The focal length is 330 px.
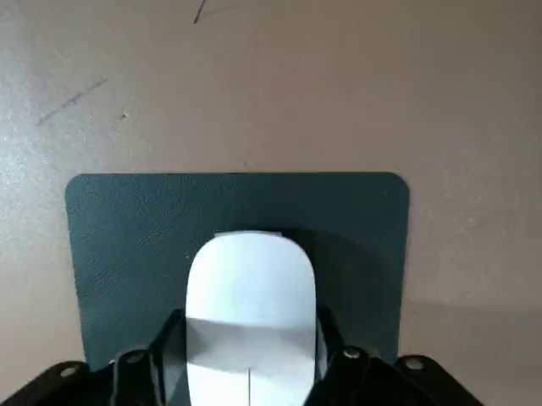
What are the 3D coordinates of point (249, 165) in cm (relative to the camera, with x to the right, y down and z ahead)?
(-1.0, -1.8, 15.0)

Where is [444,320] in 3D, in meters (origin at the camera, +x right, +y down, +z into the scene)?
(0.085, 0.057, 0.161)

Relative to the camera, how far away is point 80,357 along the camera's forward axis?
6.83 inches

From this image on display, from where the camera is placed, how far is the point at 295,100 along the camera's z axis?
14.4cm

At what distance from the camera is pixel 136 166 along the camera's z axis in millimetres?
152

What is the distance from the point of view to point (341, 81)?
142mm

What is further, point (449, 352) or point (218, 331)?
point (449, 352)

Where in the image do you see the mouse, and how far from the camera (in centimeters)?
[249, 280], 14.1 centimeters

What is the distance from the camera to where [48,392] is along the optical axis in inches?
3.50

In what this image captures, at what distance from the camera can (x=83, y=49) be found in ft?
0.471

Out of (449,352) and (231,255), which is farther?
(449,352)

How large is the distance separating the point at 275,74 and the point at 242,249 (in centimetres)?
7.7

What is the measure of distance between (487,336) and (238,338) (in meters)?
0.123

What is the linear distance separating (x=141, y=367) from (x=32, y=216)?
0.352 ft

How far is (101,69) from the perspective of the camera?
0.145m

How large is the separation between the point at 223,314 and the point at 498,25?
0.168 meters

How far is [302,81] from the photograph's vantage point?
142 millimetres
